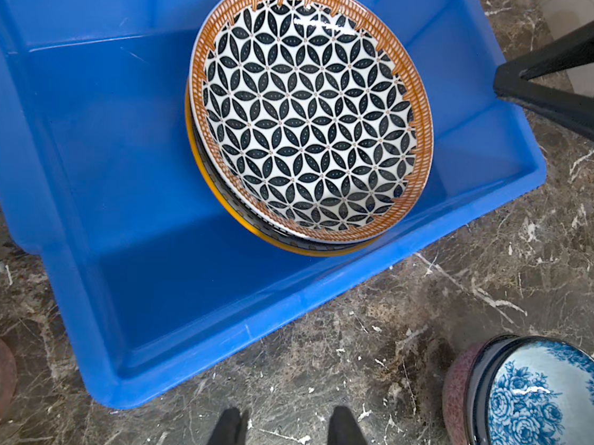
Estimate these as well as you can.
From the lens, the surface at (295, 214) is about 27 cm away.
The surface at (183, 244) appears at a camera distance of 27 cm.
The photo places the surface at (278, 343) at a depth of 29 cm.
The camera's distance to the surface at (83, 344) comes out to 15 cm.
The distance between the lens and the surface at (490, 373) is 27 cm.
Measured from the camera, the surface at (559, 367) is 30 cm away.
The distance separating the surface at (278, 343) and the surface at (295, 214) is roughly 10 cm.
